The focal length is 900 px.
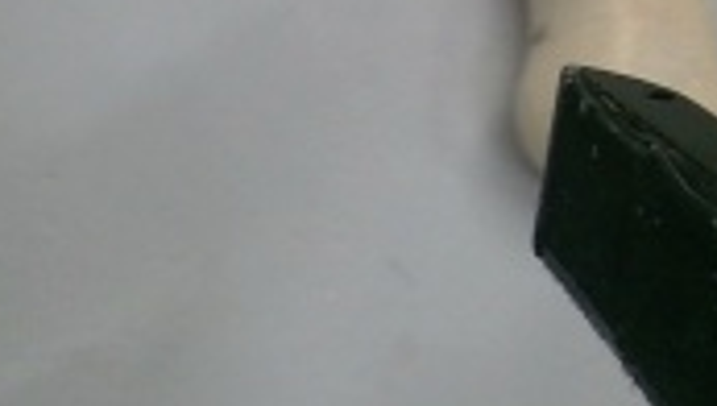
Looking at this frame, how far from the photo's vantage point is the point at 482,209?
0.213 meters

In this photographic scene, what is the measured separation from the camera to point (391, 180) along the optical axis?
20.7 centimetres

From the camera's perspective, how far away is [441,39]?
227 mm

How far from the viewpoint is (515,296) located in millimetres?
208

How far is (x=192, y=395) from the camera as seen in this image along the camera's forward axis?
0.566 feet

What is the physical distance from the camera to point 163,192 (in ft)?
0.608

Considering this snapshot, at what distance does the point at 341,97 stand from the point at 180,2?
0.143ft

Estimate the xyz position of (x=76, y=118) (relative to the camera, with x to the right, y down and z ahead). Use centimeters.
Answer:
(-6.0, -1.8, 18.3)

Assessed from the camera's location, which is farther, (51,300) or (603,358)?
(603,358)

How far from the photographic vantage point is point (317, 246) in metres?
0.194

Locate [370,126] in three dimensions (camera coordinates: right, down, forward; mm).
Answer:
(2, -18, 210)

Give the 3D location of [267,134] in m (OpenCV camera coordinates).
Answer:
(-0.021, -0.015, 0.199)

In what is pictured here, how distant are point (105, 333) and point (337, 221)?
0.056m

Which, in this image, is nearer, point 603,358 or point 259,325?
point 259,325

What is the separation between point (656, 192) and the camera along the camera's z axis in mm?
94

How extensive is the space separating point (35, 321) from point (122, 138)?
43 millimetres

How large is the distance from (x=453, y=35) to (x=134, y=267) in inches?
3.99

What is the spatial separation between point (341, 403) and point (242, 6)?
9.3 centimetres

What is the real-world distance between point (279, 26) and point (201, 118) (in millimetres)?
32

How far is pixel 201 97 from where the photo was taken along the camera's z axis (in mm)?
197
